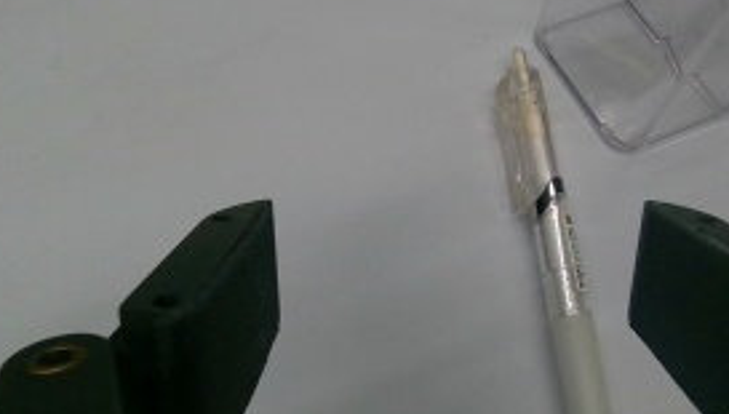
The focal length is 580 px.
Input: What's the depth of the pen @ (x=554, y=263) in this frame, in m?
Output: 0.162 m
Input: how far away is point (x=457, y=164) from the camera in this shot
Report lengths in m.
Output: 0.186 m
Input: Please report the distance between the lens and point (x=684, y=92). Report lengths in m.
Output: 0.177 m
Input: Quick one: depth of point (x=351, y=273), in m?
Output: 0.170 m
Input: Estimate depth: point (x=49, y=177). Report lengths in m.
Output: 0.190 m
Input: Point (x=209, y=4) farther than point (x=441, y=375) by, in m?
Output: 0.069 m
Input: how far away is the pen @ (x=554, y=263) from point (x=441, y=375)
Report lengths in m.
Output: 0.045 m
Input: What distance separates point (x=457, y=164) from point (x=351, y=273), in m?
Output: 0.050 m
